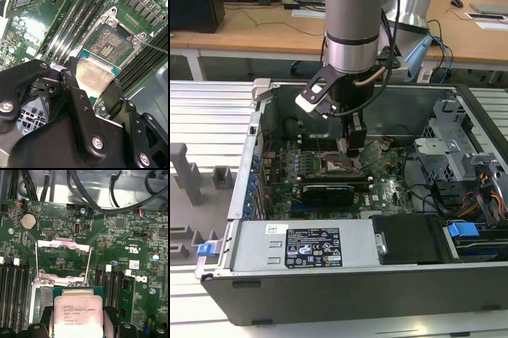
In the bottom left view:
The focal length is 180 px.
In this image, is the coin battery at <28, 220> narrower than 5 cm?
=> yes
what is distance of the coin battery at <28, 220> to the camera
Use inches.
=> About 9 in.
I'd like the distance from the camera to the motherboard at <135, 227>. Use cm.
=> 23 cm or so.
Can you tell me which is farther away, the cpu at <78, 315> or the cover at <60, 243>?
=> the cover
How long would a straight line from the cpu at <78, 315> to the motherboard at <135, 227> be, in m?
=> Around 0.14 m, point to point.
